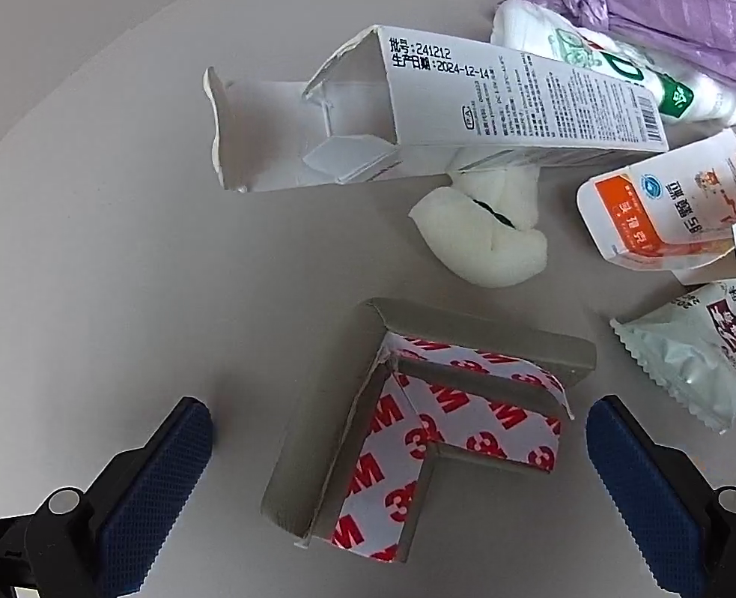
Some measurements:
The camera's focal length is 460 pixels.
- What is the true 3D distance from the long white cardboard box at (498, 108) to pixel (494, 296)? No need to be exact.
- Best guess: 6 centimetres.
- Please give distance of pixel (468, 328) from pixel (188, 422). No need to be exact.
- About 7 centimetres, straight-line.
- How far does the long white cardboard box at (498, 108) lie from the point of view of this shot? No need to be exact.
- The long white cardboard box at (498, 108) sits about 10 centimetres away.
- How far off is pixel (254, 12) from whoever took this picture? No need to be exact.
- Around 24 centimetres.
